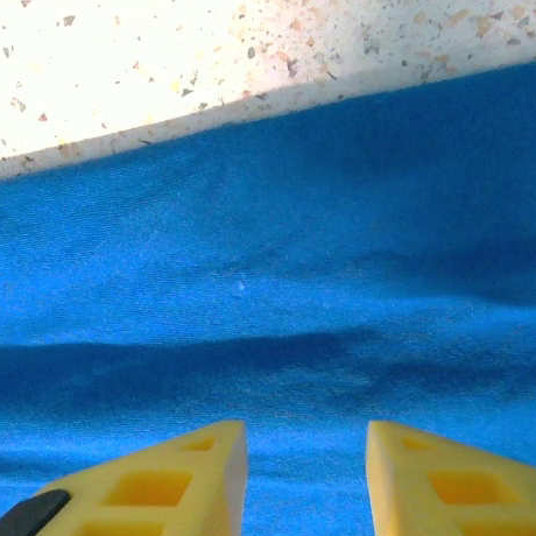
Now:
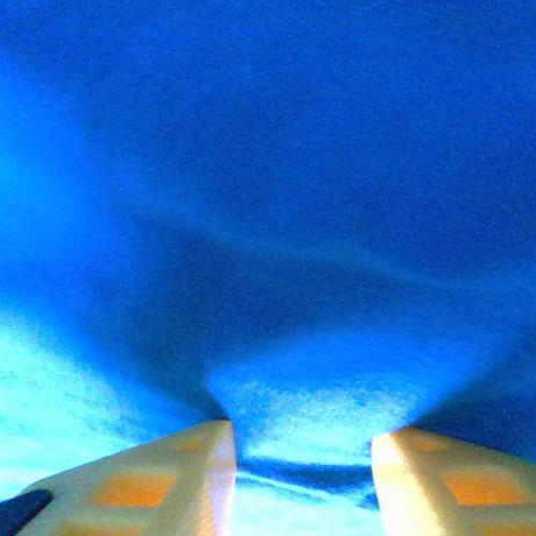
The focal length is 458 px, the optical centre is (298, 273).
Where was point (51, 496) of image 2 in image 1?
on the gripper
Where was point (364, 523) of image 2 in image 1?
out of view
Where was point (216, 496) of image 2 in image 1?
on the gripper
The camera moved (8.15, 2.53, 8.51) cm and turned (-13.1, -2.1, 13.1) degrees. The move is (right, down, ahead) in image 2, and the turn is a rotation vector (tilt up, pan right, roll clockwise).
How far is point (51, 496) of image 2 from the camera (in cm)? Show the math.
In image 1: it moves with the camera, so can't triangulate
Depth ≈ 6.2 cm
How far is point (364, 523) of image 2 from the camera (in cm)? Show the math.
In image 1: out of view, so can't triangulate
Depth ≈ 12.0 cm
